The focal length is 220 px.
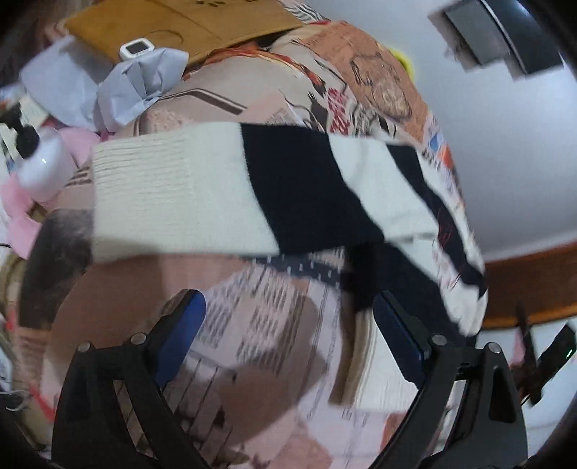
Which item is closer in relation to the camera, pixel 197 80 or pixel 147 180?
pixel 147 180

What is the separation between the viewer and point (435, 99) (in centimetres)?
101.4

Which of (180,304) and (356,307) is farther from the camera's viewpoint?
(356,307)

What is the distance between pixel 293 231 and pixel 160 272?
0.274ft

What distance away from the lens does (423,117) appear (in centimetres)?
54.9

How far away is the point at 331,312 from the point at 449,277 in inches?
11.13

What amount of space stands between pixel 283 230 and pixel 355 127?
0.793 feet

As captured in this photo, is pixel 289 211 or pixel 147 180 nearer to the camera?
pixel 147 180

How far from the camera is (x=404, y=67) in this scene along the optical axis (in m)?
0.941

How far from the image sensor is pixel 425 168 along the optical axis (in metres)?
0.344

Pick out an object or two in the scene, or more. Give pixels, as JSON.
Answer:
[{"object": "sleeve", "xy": [231, 187]}, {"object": "white bottle", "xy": [43, 166]}]

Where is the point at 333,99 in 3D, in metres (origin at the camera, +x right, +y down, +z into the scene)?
(0.067, -0.202, 0.289)

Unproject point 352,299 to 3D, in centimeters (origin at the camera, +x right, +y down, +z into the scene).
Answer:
(4.7, 5.0, 15.8)

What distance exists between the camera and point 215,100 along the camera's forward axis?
0.149 metres

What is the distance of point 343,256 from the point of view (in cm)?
16.7

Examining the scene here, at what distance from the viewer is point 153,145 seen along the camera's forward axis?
115 mm

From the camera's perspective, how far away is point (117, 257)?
91 millimetres

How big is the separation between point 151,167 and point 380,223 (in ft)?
0.563
